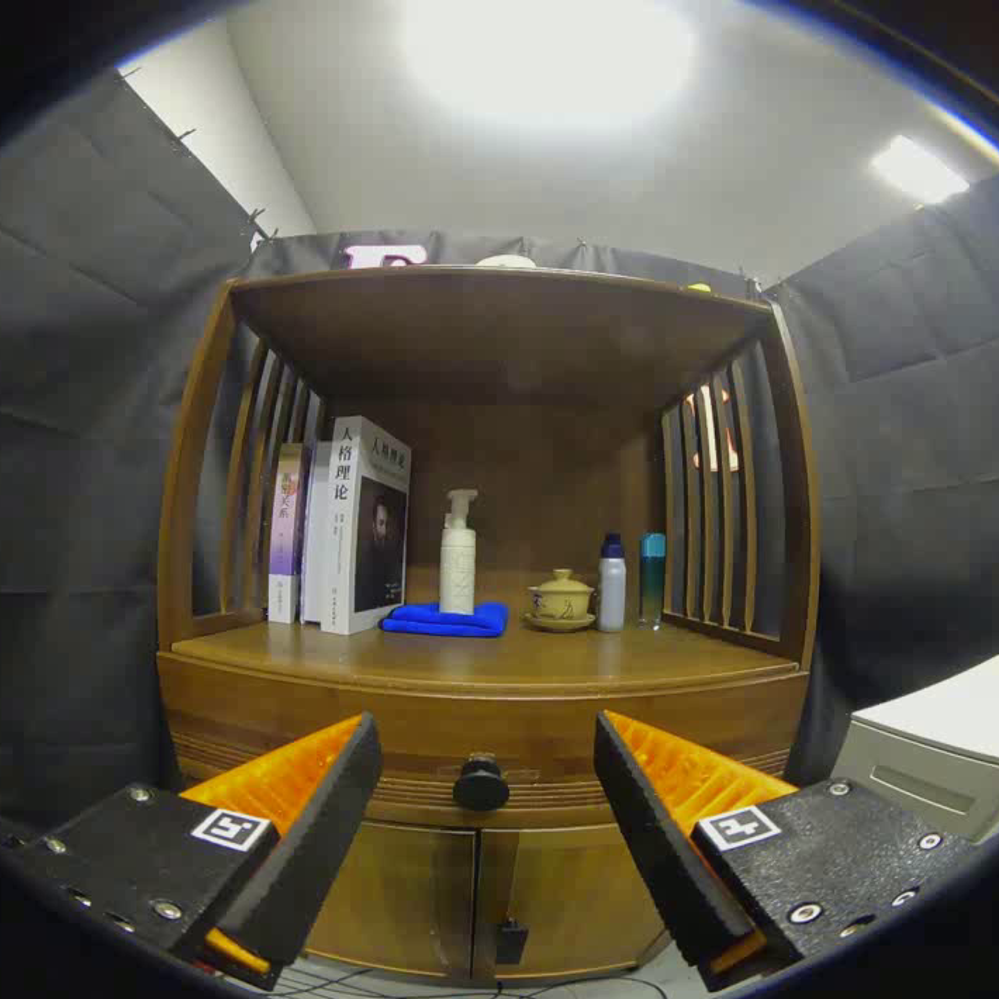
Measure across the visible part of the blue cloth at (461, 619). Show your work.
Real span ≈ 13.6 cm
Endpoints: (383, 619), (507, 619)
Span in the image = 507 - 383 = 124 px
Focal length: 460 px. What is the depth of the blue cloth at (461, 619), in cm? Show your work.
Depth = focal length × real span / span in the image = 460 × 13.6 / 124 = 50.5 cm
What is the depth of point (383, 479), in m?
0.55
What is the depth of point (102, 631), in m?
0.64
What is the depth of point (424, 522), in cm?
66.8
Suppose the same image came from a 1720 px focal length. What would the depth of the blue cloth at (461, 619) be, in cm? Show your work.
Depth = focal length × real span / span in the image = 1720 × 13.6 / 124 = 188.6 cm
